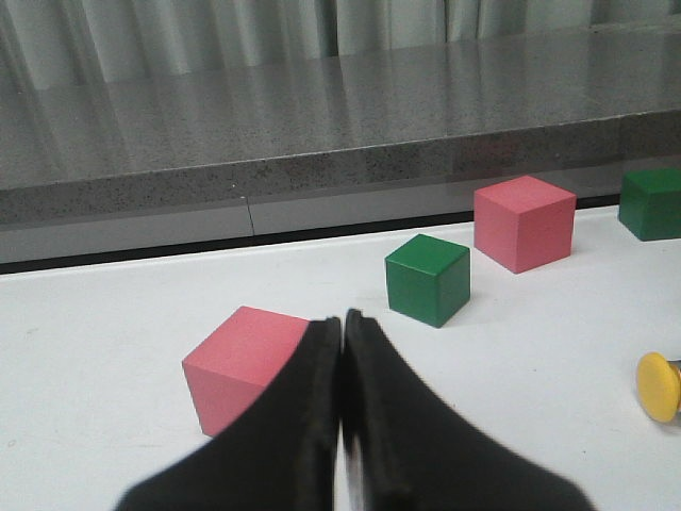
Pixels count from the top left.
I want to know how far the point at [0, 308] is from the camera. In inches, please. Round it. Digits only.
20
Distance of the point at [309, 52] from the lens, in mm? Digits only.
1123
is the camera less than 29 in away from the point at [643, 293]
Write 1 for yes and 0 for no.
1
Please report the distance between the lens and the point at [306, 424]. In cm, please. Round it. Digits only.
7
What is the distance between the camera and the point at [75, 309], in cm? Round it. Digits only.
49
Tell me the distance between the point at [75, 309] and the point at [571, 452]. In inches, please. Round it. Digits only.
17
